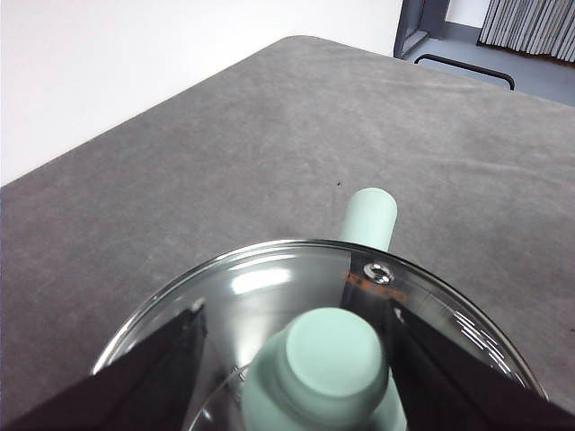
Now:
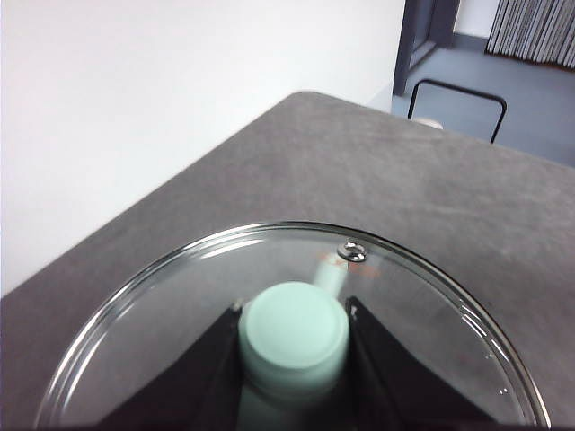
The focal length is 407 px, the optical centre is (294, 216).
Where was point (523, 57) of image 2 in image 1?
[516, 49]
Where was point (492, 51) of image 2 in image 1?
[485, 42]
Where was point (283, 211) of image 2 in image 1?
[278, 163]
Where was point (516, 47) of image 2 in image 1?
[509, 38]
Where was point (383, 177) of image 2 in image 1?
[406, 128]
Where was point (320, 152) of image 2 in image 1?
[323, 98]
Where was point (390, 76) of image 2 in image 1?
[390, 47]
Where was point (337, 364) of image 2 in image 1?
moved
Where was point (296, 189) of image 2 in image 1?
[295, 138]
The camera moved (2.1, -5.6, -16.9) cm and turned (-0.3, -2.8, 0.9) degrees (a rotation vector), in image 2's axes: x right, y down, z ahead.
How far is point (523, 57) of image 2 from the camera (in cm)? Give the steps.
Same point in image 1: (516, 49)
Lens distortion: small
Corrected for the turn = (516, 49) rotated by (0.3, 2.8, -0.9) degrees = (540, 38)
Shift in y = 38 − 57 = -19 px
Pixels from centre = 38 − 216 = -178 px
Depth = (focal length × move down − pixels from centre × move ahead) ÷ shift = (407 × (-5.6) − (-178) × (-16.9)) ÷ (-19) = (-2279.2 − 3008.2) ÷ (-19) = -5287.4 ÷ (-19) = 278.3 cm
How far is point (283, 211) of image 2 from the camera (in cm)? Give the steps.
Same point in image 1: (278, 163)
Lens distortion: small
Corrected for the turn = (278, 163) rotated by (0.3, 2.8, -0.9) degrees = (297, 161)
Shift in y = 161 − 211 = -50 px
Pixels from centre = 161 − 216 = -55 px
Depth = (focal length × move down − pixels from centre × move ahead) ÷ shift = (407 × (-5.6) − (-55) × (-16.9)) ÷ (-50) = (-2279.2 − 929.5) ÷ (-50) = -3208.7 ÷ (-50) = 64.2 cm
